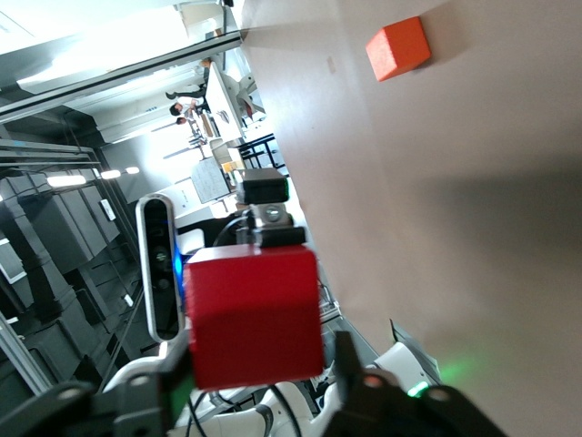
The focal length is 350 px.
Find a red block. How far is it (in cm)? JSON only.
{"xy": [398, 47], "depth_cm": 41.2}
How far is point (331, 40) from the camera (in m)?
0.633
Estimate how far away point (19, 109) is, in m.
1.144
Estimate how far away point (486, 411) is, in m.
0.620
